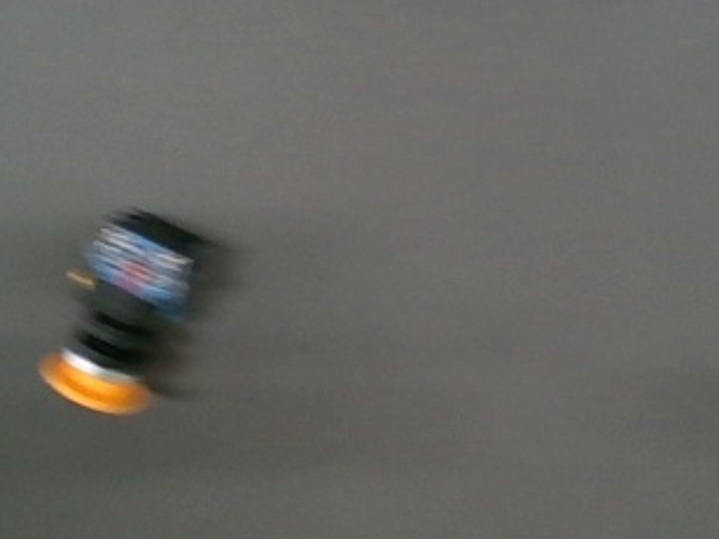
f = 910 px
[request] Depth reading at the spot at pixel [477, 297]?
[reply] Around 0.375 m.
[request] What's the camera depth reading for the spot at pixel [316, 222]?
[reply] Around 0.377 m.
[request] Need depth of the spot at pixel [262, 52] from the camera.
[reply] Around 0.363 m.
